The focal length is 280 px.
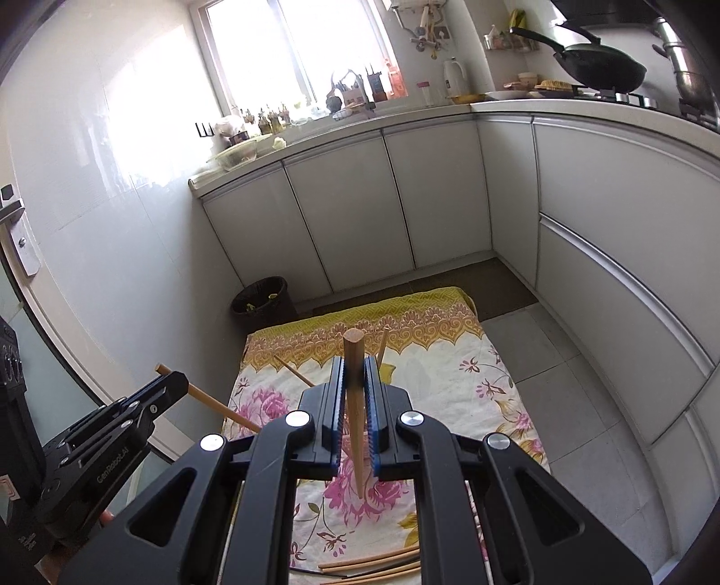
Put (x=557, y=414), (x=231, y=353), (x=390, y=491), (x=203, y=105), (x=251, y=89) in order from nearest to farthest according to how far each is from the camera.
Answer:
(x=390, y=491), (x=557, y=414), (x=231, y=353), (x=203, y=105), (x=251, y=89)

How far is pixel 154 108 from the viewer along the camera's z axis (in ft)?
2.264

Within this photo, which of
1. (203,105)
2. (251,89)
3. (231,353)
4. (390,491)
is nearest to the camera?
(390,491)

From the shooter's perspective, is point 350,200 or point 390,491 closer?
point 390,491

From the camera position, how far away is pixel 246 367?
0.682 meters

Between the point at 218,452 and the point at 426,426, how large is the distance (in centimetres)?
6.0

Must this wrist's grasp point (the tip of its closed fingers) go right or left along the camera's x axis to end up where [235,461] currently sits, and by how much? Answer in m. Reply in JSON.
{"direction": "left", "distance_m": 0.034}

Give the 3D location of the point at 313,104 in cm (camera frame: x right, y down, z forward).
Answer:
(-24.6, -113.8, 133.0)

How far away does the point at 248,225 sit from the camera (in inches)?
43.01

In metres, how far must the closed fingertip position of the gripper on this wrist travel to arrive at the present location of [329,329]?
0.589

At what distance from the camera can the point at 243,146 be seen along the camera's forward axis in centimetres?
108.7

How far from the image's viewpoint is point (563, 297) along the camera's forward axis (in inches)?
28.36

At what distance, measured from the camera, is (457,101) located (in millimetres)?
1075

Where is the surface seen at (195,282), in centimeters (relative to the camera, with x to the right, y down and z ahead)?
(-58.5, -5.6, 89.4)

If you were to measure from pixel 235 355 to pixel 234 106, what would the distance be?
147.0 centimetres

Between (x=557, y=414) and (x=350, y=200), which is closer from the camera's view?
(x=557, y=414)

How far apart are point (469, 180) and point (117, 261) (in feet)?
4.252

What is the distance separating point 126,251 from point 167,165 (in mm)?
450

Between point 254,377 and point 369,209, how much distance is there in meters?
0.784

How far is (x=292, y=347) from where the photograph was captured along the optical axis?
0.698 meters

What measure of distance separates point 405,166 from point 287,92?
96.9 centimetres

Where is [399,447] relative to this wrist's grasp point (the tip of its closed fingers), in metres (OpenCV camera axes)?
(0.011, 0.006, -0.059)

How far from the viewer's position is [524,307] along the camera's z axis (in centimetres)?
97.8

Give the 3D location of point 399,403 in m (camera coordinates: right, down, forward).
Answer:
(0.015, 0.036, 0.090)

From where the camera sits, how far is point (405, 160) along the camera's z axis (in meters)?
0.987

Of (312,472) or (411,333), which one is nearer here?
(312,472)

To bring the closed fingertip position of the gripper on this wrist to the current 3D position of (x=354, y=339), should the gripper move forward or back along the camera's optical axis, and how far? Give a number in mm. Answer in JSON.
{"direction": "back", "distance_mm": 19}
